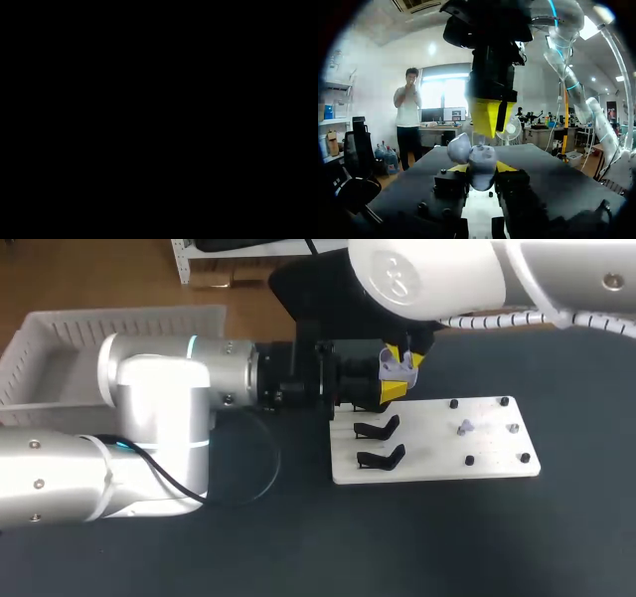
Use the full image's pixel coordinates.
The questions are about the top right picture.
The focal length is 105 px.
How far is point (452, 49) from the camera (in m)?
2.036
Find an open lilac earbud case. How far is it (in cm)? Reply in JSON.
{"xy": [483, 163], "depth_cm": 8.4}
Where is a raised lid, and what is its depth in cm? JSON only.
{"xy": [459, 147], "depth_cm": 8.8}
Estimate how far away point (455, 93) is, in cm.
297.0
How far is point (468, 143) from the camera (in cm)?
9.6
